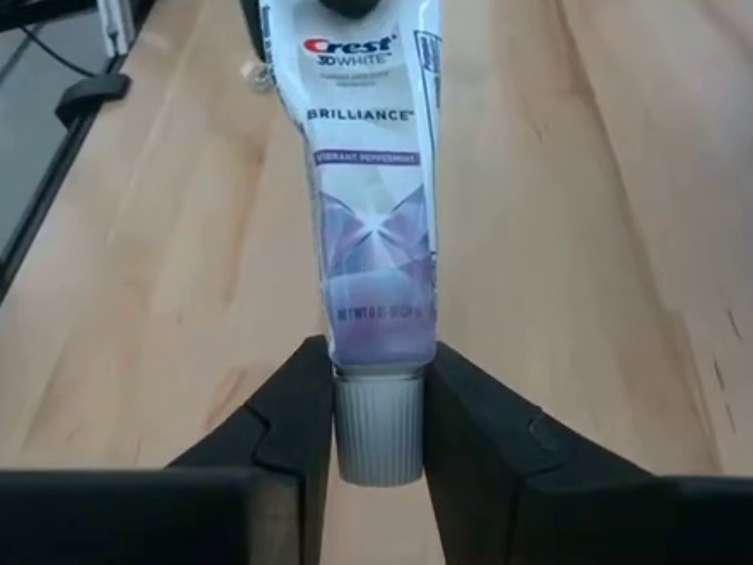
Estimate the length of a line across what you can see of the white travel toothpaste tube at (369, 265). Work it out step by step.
True size ~ 7.7 cm
Opposite edges: (350, 19), (387, 485)
Size in the image = sqrt((387 - 350)**2 + (485 - 19)**2) = 467 px
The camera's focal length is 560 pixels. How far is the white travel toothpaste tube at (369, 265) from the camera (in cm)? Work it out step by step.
Distance = focal length * true size / size in the image = 560 * 7.7 / 467 = 9.2 cm
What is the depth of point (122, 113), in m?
0.405
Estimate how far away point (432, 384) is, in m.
0.091
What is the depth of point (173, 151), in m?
0.359
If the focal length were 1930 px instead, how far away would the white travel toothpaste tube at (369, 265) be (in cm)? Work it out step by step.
Distance = focal length * true size / size in the image = 1930 * 7.7 / 467 = 31.8 cm
